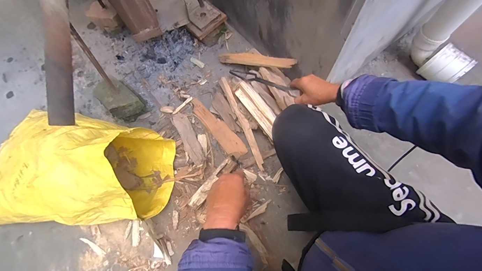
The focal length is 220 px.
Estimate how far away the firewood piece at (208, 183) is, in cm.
71.2
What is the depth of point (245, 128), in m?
0.73
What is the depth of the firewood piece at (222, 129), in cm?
79.5
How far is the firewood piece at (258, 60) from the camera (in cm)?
78.6
